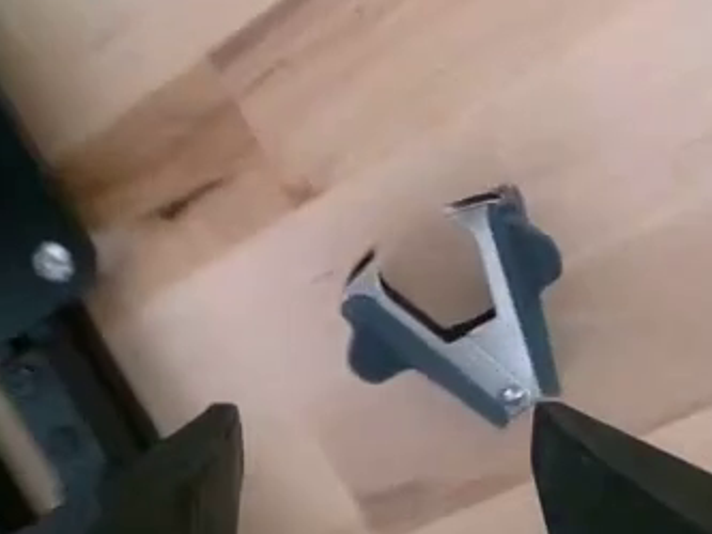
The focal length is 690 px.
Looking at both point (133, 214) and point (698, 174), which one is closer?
point (698, 174)

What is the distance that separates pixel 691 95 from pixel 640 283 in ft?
0.145

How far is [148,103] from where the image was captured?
0.623 feet

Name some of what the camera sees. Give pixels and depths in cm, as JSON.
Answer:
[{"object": "grey staple remover", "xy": [512, 323], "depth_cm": 15.9}]

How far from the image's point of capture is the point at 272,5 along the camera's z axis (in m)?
0.179

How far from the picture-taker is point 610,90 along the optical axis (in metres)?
0.166

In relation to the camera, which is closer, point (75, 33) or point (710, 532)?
point (710, 532)

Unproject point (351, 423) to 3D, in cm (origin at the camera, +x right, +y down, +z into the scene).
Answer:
(-0.1, 4.4, 19.1)

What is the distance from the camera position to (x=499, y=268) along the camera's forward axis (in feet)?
0.508

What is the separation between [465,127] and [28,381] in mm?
136

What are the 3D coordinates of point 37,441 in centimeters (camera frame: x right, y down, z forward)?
(-9.1, 5.0, 19.0)

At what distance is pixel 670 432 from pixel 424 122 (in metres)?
0.099

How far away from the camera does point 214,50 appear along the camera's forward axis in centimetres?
18.4

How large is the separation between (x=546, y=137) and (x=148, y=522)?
0.136m

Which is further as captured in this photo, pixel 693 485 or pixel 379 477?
pixel 379 477

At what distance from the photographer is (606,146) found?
16.8 cm

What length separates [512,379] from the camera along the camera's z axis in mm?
167

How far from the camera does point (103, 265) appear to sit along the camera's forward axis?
0.200m
